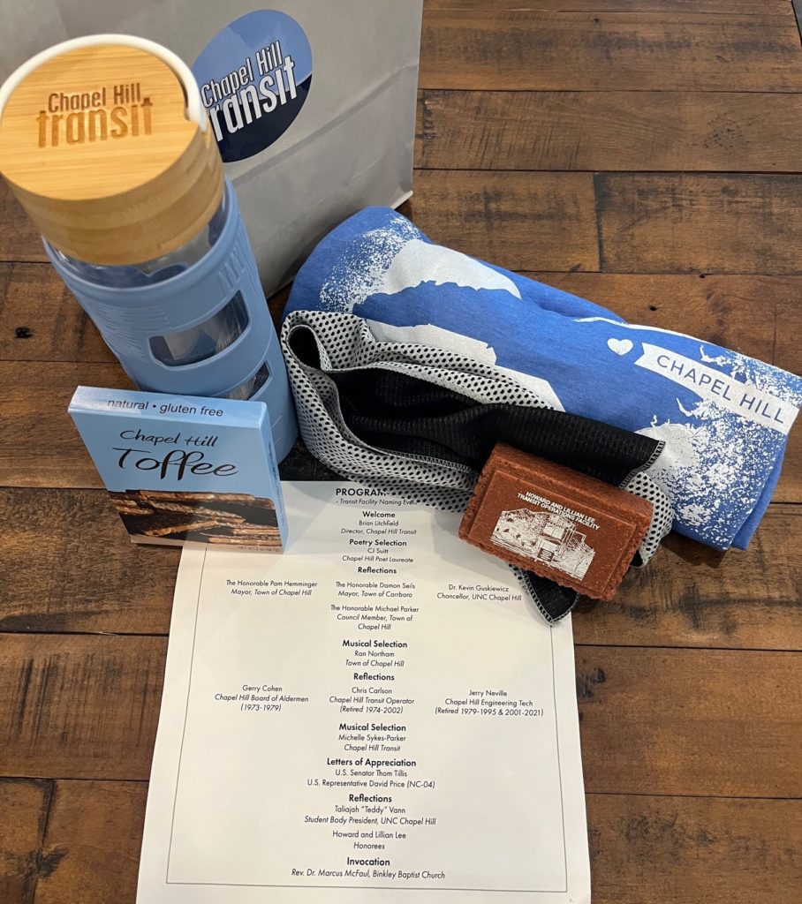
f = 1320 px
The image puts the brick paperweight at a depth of seventy-two centimetres.
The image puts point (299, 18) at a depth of sixty-nine centimetres.
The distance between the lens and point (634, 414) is seventy-three centimetres.
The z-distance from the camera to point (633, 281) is eighty-five centimetres.
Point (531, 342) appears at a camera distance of seventy-four centimetres.
